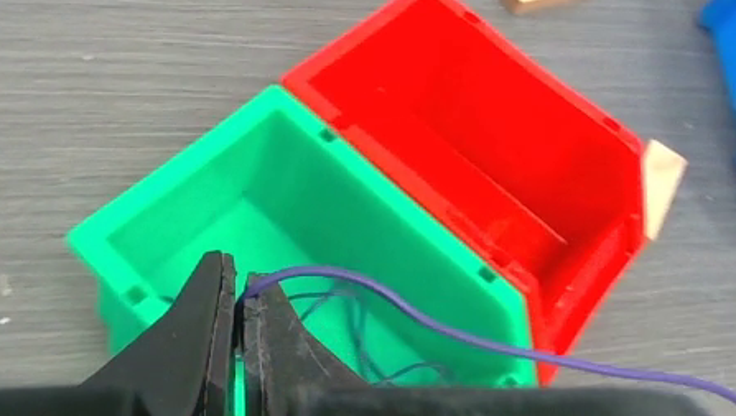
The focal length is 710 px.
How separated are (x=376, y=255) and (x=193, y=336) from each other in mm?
238

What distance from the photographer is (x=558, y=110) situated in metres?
0.378

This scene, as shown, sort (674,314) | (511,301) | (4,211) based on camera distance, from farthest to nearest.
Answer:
(674,314) > (4,211) > (511,301)

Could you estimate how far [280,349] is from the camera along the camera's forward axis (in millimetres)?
94

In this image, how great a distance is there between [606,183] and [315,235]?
6.05 inches

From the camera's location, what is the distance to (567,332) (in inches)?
13.86

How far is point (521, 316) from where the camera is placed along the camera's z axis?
0.992 feet

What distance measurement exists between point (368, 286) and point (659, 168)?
0.222m

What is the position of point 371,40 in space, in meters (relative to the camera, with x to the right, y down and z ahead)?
(0.001, -0.084, 0.361)

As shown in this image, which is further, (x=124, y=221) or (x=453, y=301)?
(x=453, y=301)

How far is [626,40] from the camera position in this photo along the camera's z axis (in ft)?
1.786

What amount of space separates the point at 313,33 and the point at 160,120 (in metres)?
0.122

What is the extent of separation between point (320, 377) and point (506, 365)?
246 millimetres

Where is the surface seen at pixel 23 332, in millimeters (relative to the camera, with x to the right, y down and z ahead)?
(-154, 57, 300)

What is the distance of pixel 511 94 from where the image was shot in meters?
0.390

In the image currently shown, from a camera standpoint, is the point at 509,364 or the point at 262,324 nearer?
the point at 262,324

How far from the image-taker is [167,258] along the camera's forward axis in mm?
337

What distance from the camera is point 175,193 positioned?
28.1 centimetres

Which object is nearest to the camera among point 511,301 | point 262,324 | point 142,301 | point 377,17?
point 262,324

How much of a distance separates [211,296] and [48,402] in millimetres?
79

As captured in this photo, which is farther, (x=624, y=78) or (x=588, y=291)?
(x=624, y=78)

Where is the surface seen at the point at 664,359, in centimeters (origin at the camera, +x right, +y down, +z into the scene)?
(15.6, 8.1, 41.0)

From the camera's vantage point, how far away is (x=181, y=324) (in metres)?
0.100
